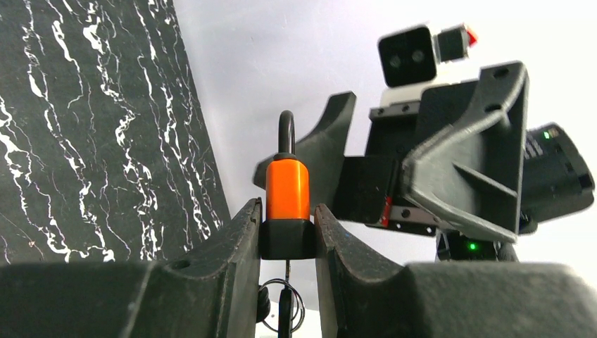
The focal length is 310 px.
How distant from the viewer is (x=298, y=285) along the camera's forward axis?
2.638ft

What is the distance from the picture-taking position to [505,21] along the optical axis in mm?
533

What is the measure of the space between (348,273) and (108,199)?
0.472 metres

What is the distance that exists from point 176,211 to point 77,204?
191 millimetres

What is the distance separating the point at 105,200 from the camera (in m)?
0.438

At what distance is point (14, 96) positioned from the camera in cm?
34.7

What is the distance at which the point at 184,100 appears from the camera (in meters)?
0.644

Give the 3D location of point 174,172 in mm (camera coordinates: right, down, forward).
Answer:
(-229, 2, 585)

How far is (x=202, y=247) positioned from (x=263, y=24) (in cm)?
65.0

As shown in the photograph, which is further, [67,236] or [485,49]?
[485,49]

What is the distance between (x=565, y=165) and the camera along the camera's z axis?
207 millimetres

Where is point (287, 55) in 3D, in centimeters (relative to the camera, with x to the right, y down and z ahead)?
(-1.2, -24.7, 64.9)

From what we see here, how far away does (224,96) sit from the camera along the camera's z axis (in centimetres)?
70.6

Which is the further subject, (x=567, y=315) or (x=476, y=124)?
(x=476, y=124)

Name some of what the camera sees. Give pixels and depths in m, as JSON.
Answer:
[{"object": "key", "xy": [285, 309], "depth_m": 0.129}, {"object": "orange padlock", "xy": [287, 191], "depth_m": 0.126}]

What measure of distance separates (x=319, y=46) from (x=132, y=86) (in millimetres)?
367

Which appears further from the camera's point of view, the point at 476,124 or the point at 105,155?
the point at 105,155

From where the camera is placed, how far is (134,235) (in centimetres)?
48.0
